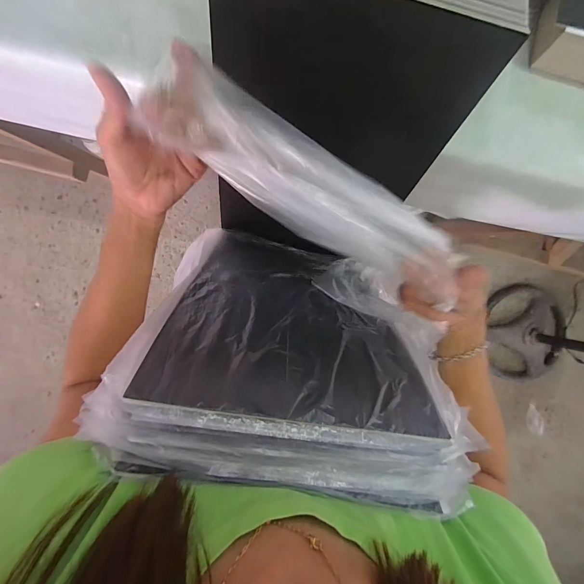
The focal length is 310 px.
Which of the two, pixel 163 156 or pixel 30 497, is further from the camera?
pixel 163 156

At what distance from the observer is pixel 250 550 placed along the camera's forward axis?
17.7 cm

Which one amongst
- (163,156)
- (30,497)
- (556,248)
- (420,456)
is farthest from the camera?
(556,248)

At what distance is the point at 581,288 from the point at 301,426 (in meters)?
1.517

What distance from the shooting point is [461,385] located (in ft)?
1.149

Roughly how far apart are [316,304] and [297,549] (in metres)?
0.243

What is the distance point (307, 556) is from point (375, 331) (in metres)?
0.225

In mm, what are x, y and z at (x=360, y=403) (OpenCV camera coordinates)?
(58, 94, 262)

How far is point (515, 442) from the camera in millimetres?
1268

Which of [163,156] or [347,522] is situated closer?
[347,522]

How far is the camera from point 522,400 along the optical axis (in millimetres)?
1243

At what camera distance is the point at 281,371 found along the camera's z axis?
10.84 inches

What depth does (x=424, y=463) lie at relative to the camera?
0.809ft

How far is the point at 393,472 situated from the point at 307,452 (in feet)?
0.236

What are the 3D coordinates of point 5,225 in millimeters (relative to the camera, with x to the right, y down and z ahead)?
(-973, -225, 1055)

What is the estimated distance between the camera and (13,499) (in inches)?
7.74

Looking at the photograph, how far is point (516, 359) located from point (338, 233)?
130.6 cm

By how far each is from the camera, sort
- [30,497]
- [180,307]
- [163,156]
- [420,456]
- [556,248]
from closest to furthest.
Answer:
[30,497] → [420,456] → [163,156] → [180,307] → [556,248]

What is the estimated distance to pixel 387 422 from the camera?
0.251 m

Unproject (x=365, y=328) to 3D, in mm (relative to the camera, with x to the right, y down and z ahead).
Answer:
(85, 42, 360)

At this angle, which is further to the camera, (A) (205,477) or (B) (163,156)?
(B) (163,156)

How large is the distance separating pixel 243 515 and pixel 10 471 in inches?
6.54

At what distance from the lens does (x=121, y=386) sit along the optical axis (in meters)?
0.226
